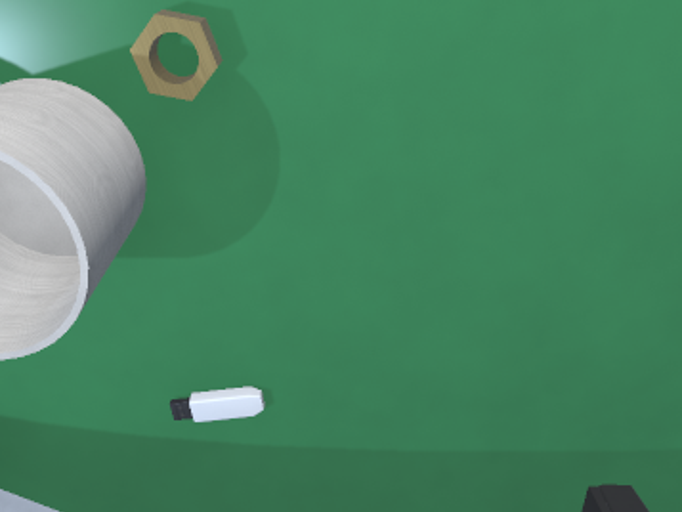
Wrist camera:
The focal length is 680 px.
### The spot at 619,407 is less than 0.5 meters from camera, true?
Yes.

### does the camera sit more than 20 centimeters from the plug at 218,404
Yes.

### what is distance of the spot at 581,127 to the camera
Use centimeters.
32.3 centimeters.

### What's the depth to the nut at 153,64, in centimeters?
29.3 centimeters.

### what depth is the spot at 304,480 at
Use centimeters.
41.1 centimeters.

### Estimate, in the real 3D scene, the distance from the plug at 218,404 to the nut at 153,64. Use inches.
7.2 inches.

